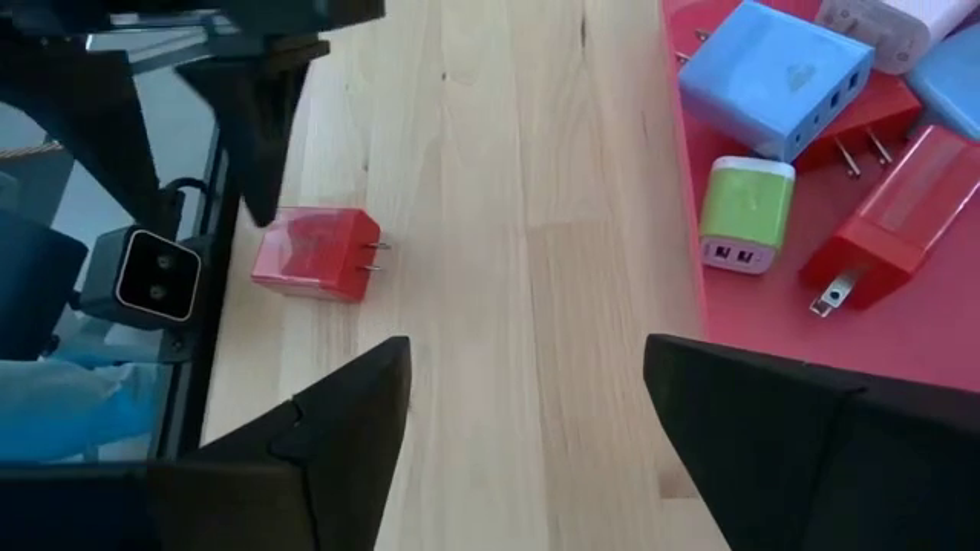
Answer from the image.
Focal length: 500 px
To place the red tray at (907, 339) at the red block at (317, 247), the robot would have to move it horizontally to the left in the image.
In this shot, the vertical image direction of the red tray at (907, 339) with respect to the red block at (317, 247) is down.
